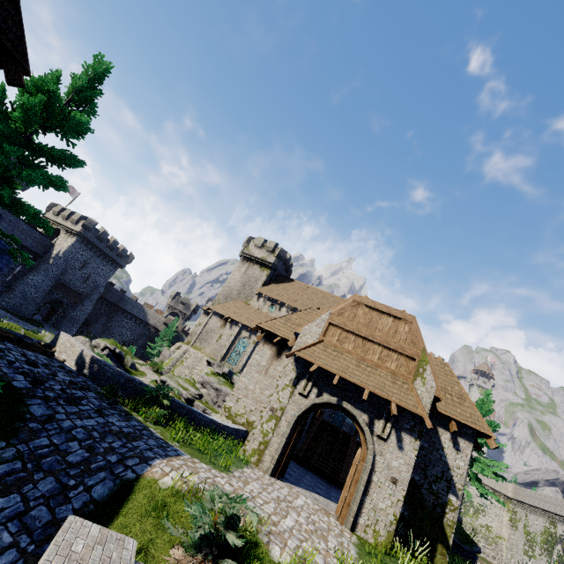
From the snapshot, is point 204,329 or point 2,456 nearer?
point 2,456

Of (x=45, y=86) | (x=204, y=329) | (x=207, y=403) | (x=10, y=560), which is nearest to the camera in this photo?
(x=10, y=560)

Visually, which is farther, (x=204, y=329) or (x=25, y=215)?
(x=204, y=329)

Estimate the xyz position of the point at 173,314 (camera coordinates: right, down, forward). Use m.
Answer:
(-26.12, 7.72, 67.69)

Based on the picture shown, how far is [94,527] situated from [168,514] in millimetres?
2294

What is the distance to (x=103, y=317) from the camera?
182 ft

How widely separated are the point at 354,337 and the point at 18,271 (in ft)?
171

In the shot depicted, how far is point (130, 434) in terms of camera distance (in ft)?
26.0

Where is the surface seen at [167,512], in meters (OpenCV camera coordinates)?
(-2.34, 4.72, 5.78)

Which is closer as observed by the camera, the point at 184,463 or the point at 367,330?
the point at 184,463

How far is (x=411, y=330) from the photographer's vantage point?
44.0 feet

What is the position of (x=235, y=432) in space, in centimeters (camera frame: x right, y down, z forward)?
(-228, 741, 1391)

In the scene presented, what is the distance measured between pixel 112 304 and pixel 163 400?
54.1 m

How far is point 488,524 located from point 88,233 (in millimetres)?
96796

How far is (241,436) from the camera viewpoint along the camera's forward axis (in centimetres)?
1469

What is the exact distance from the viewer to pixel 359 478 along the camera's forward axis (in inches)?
437

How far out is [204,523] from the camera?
5.06 metres

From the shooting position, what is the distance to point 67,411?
24.5 ft

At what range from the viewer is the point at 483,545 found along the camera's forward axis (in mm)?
57812

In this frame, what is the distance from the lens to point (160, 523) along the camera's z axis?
5762 mm

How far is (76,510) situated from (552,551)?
75.2m

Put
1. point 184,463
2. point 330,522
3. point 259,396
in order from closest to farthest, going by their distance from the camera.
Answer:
1. point 184,463
2. point 330,522
3. point 259,396

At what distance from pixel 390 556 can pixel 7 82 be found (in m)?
17.3
